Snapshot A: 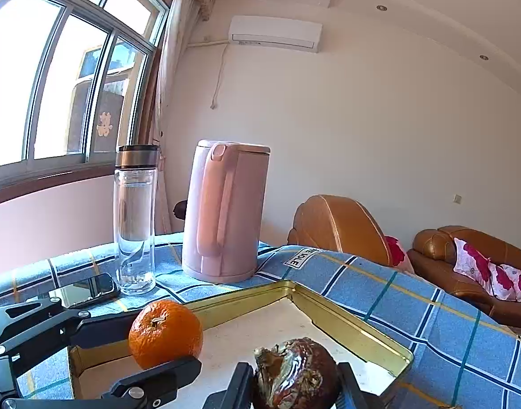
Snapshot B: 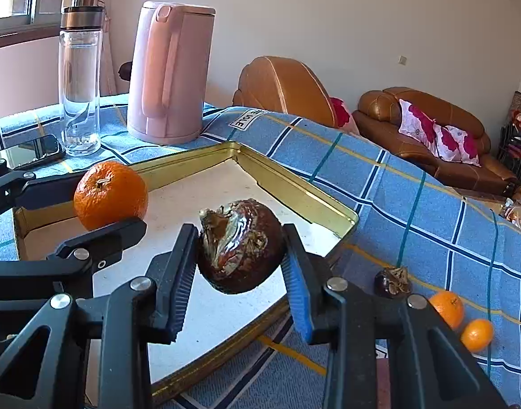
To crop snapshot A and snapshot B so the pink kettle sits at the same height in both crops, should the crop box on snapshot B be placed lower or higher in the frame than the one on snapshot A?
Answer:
Higher.
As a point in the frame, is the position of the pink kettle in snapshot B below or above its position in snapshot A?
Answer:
Above.
